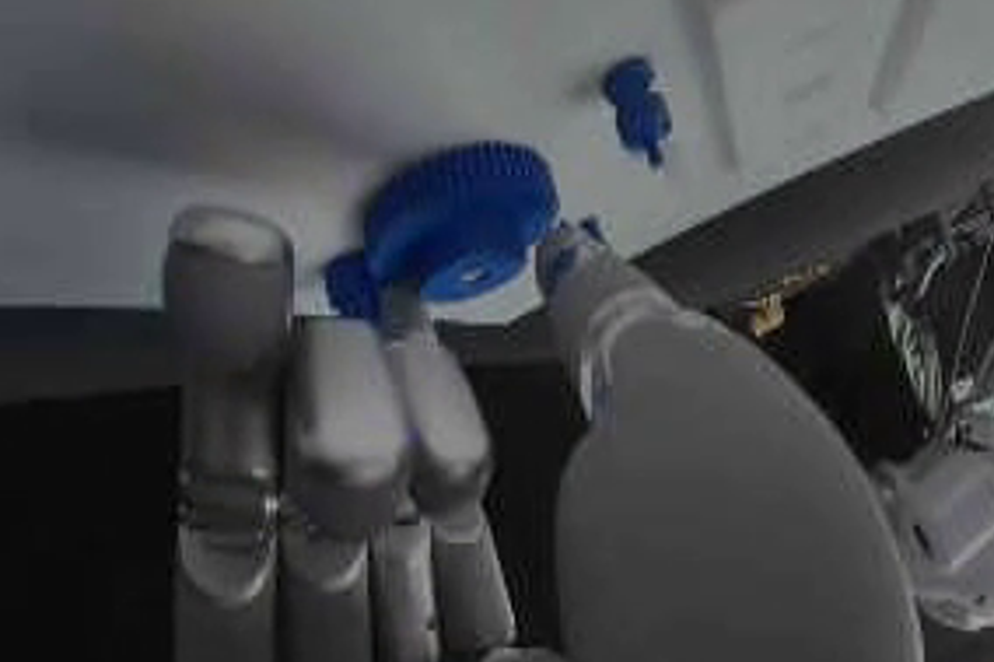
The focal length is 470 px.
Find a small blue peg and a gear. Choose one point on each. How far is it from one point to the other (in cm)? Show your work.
Small blue peg: pixel (631, 92), depth ≈ 10.2 cm
Gear: pixel (456, 222), depth ≈ 12.5 cm
Offset across the image ≈ 4.8 cm
Depth offset = 12.5 - 10.2 = 2.3 cm
Distance = √(offset across the image² + depth offset²) = √(4.8² + 2.3²) = 5.3 cm
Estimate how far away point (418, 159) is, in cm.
11.4
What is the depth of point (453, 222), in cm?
12.5
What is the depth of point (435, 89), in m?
0.093
